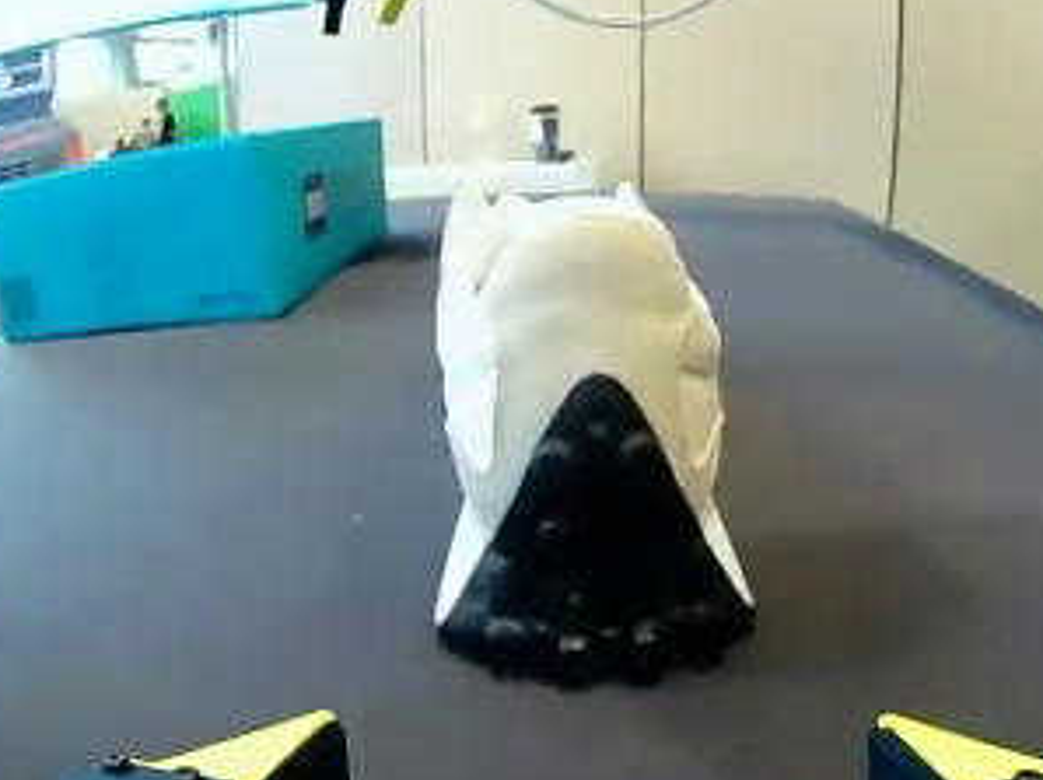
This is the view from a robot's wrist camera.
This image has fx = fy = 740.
In reality, the shoe is 7.0 centimetres wide.
